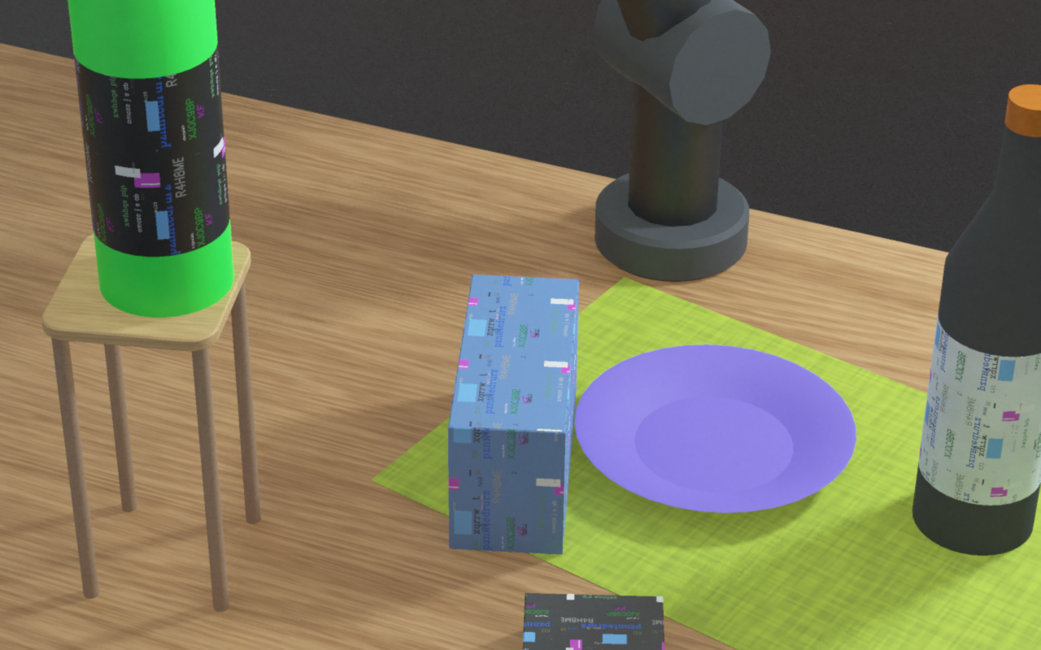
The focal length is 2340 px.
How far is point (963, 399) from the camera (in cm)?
139.2
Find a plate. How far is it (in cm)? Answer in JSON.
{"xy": [715, 428], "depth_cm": 154.9}
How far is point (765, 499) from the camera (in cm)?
147.0
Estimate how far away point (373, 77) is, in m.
3.594
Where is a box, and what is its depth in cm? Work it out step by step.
Location: (513, 415)
Opposite edges: (450, 410), (573, 417)
Span in pixels = √((573 - 450)² + (417 - 410)²) = 123 px
Real span ≈ 7.4 cm
Distance from the camera = focal length × real span / span in pixels = 2340 × 7.4 / 123 = 140.8 cm
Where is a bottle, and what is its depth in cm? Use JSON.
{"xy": [989, 361], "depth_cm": 137.0}
